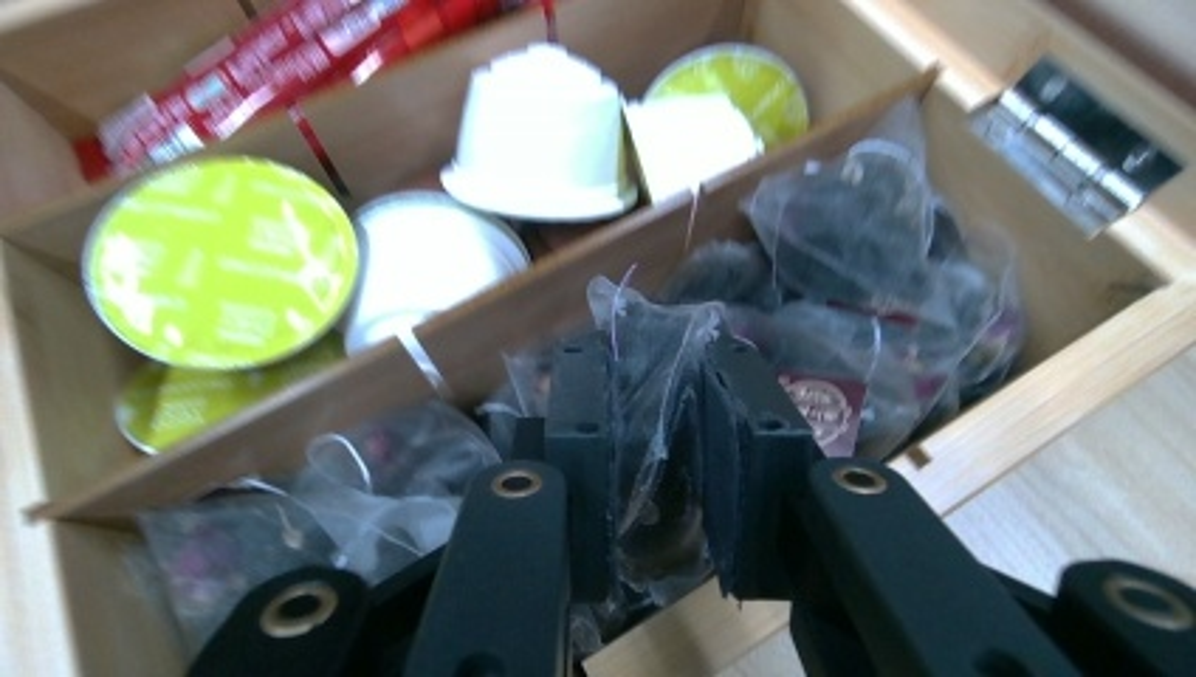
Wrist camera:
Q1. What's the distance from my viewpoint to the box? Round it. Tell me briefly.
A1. About 15 centimeters.

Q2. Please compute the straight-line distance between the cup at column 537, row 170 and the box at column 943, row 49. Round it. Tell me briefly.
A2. Around 10 centimeters.

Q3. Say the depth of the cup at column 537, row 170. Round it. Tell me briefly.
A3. Maybe 15 centimeters.

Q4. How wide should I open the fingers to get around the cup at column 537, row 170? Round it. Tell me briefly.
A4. roughly 4 centimeters

